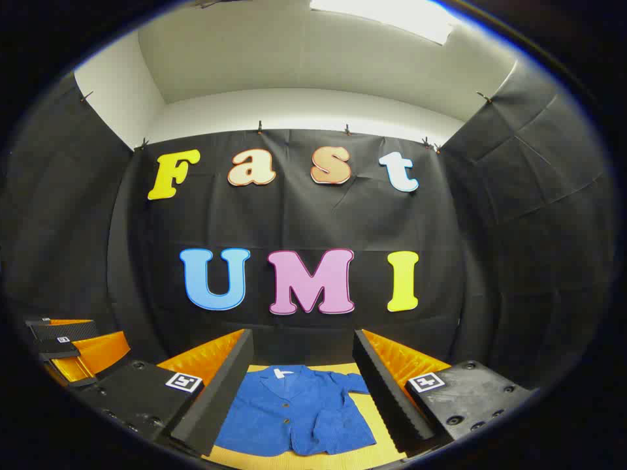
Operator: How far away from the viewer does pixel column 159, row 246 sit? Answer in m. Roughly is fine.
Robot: 0.79 m
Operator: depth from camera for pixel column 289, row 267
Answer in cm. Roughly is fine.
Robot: 82 cm
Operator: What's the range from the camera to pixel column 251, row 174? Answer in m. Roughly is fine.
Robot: 0.91 m
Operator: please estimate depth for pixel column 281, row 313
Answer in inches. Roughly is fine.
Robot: 31 in
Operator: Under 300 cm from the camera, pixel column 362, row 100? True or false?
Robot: true
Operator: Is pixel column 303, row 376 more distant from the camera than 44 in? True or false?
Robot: false
